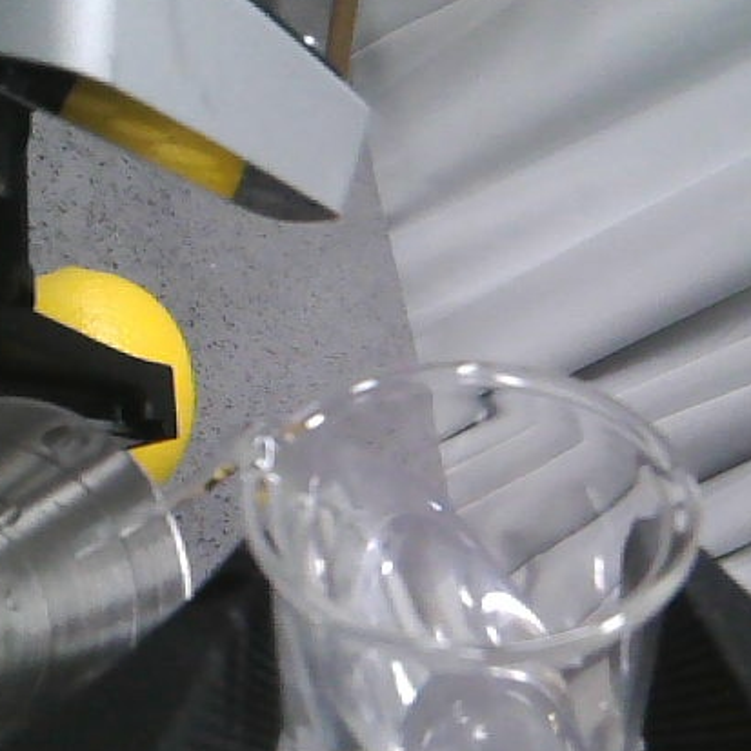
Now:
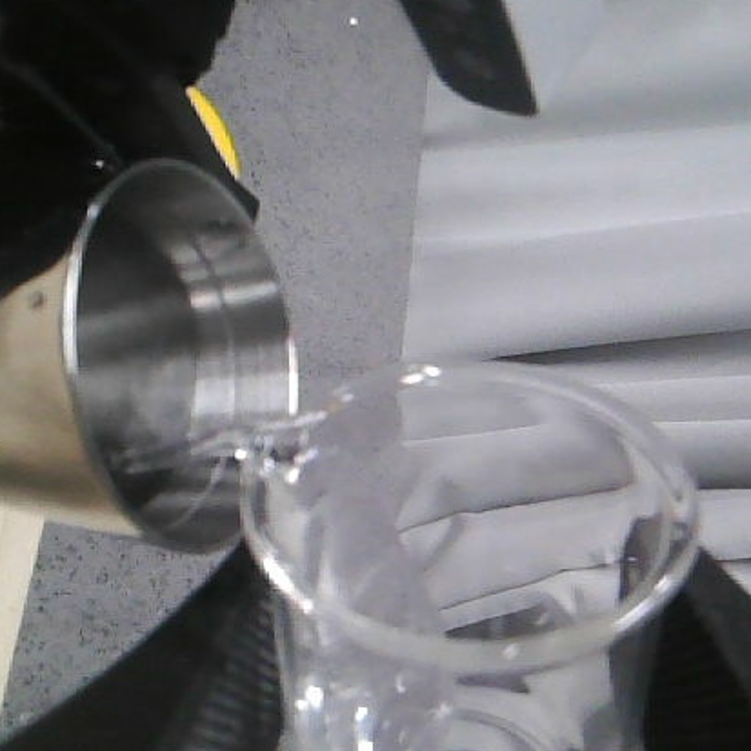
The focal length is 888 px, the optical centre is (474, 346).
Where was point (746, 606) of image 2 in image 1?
on the gripper
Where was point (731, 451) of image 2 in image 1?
out of view
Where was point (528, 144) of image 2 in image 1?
[485, 188]
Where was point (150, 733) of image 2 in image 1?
on the gripper
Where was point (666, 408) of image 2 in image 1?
[694, 391]
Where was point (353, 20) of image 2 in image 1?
hidden
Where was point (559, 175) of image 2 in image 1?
[521, 207]
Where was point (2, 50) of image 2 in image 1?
moved
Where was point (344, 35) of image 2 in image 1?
hidden
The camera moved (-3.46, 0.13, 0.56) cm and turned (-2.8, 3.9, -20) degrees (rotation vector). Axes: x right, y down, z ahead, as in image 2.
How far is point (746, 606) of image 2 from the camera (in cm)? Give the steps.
In image 1: it moves with the camera, so can't triangulate
Depth ≈ 9.2 cm
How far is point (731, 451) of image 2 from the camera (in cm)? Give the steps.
In image 1: out of view, so can't triangulate
Depth ≈ 54.7 cm
